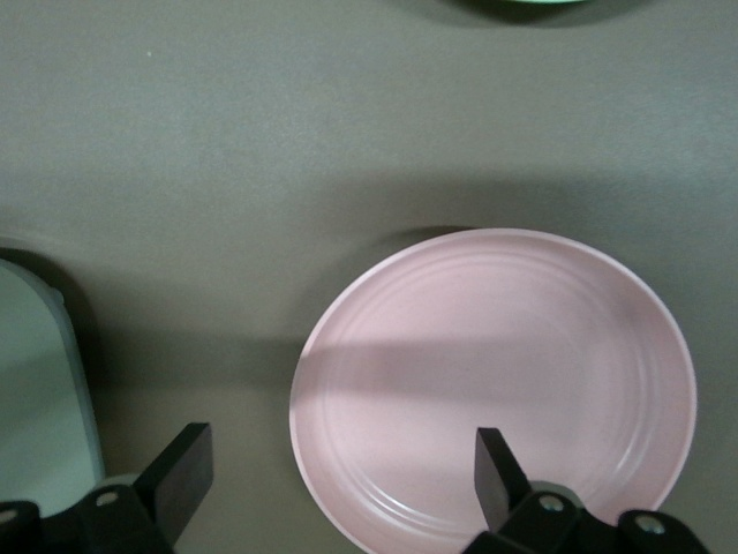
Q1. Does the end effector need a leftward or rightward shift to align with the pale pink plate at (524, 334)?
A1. Right, as far as I can tell.

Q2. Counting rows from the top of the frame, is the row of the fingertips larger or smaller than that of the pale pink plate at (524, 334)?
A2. The row number is larger for the fingertips.

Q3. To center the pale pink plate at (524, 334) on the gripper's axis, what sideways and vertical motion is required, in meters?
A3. Shift 0.089 meters right and 0.029 meters up.

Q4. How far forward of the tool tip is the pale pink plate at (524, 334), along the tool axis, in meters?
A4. 0.070 meters forward.

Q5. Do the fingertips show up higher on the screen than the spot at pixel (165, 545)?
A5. Yes.

